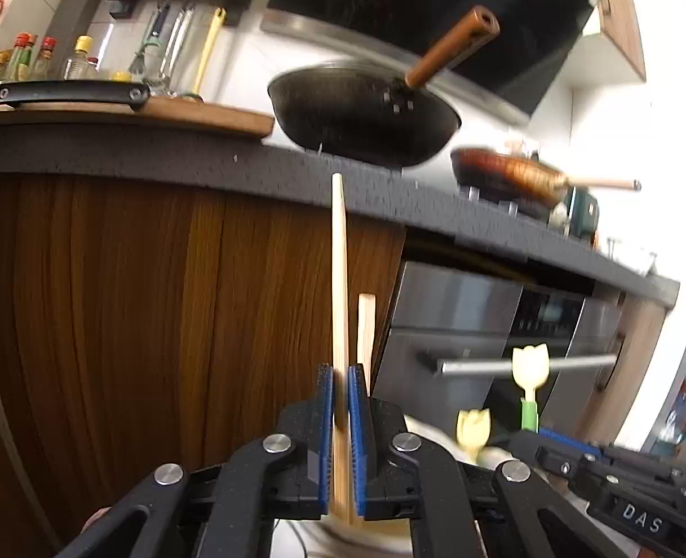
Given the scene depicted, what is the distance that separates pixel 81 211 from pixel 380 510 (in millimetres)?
327

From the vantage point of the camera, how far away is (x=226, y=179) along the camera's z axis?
0.263m

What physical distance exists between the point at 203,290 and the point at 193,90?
2.078 feet

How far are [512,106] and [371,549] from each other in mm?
1186

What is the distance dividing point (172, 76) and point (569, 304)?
38.29 inches

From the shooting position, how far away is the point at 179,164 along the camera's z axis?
9.72 inches

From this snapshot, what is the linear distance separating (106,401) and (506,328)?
510 mm

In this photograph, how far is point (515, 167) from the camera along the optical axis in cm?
65.3

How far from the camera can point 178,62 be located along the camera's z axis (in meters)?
0.663

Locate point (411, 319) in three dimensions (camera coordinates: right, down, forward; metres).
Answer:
(0.077, 0.045, 0.387)

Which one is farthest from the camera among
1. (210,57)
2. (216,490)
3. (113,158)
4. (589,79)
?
(589,79)

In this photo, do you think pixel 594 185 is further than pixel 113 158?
Yes

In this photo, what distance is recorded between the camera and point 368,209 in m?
0.308

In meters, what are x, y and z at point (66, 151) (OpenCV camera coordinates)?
(-0.232, -0.111, 0.208)

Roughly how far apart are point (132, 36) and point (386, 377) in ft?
3.155

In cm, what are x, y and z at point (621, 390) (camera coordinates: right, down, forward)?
(78.2, 29.9, 70.1)

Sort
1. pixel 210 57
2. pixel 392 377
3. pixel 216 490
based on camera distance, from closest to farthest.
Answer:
pixel 216 490
pixel 392 377
pixel 210 57

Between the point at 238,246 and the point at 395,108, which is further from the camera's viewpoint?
the point at 395,108

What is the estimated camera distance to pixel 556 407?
1.857 feet

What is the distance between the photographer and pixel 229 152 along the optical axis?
0.845ft

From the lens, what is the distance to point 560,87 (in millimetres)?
1069

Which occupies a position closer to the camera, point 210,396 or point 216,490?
point 216,490

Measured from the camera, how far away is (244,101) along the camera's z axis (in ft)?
2.501
